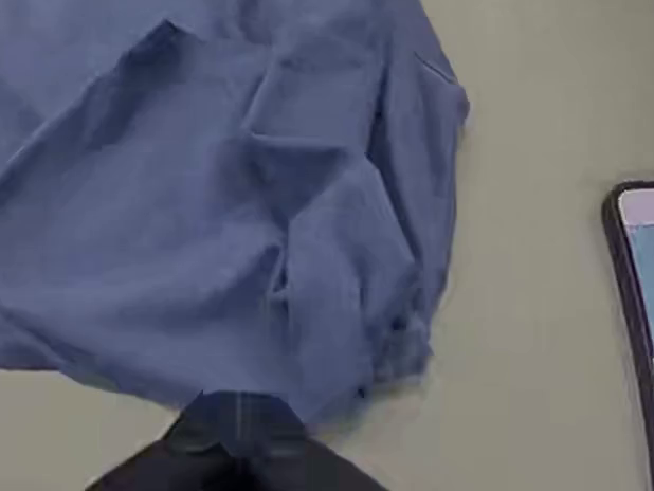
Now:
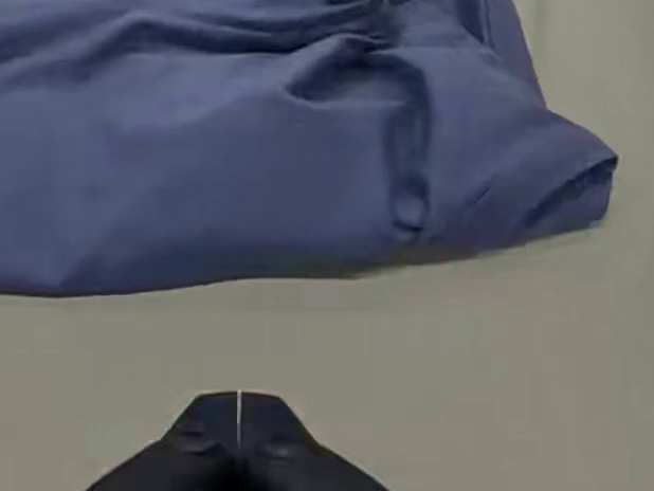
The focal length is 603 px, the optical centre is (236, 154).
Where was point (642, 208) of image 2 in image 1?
[494, 62]
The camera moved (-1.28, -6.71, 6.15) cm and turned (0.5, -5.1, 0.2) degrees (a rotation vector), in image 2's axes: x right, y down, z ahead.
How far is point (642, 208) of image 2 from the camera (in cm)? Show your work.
Same point in image 1: (494, 62)
Lens distortion: too large to triangulate
Estimated depth ≈ 21.3 cm
